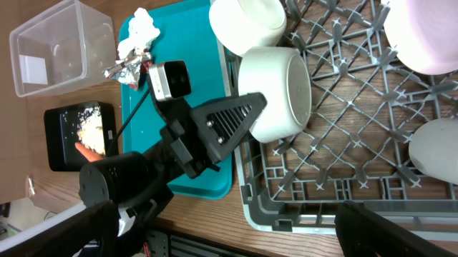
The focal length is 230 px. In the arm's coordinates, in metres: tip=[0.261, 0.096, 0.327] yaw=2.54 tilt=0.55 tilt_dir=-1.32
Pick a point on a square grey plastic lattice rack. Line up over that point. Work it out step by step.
Square grey plastic lattice rack: at (340, 163)
Spot straight below the gripper: (310, 135)
Offset right in the picture ≈ 0.048 m
Offset up in the picture ≈ -0.042 m
Picture right, in the arm's axes = (cos(yaw), sin(yaw)) = (cos(2.54), sin(2.54)) = (-0.824, 0.566)
Picture up, in the arm's axes = (-sin(yaw), cos(yaw)) = (-0.566, -0.824)
Move = offset right * picture right + offset up * picture up = 0.048 * (-0.824, 0.566) + (-0.042) * (-0.566, -0.824) = (-0.016, 0.062) m
Target = tip + move = (0.261, 0.096) + (-0.016, 0.062) = (0.245, 0.158) m
Length of the move = sqrt((-0.016)^2 + 0.062^2) = 0.064 m
Lined up before the move (within 0.02 m)? 0.064 >= 0.02, so no
